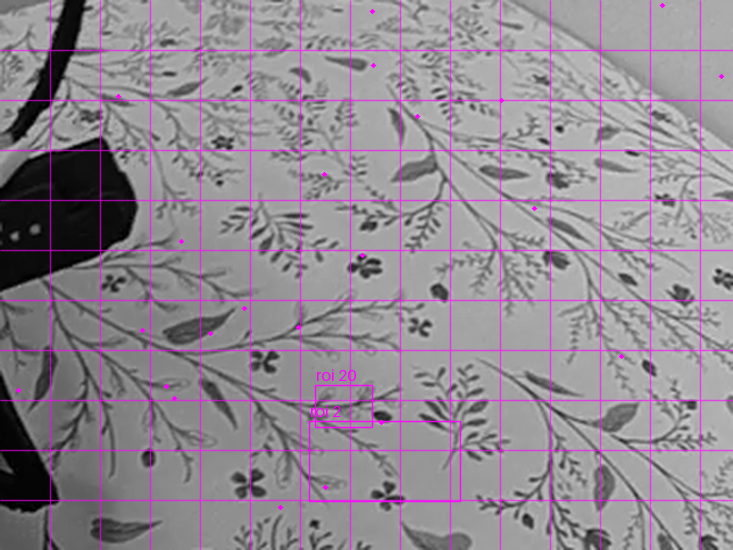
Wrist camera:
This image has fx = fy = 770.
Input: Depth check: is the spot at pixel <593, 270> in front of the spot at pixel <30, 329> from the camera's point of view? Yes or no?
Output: no
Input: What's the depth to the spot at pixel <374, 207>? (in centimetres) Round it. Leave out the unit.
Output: 42
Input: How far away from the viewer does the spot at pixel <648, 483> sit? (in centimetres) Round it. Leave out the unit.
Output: 31
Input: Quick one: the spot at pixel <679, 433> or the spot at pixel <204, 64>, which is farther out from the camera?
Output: spot at pixel <204, 64>
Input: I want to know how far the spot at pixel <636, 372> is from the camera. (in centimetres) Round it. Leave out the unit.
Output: 36
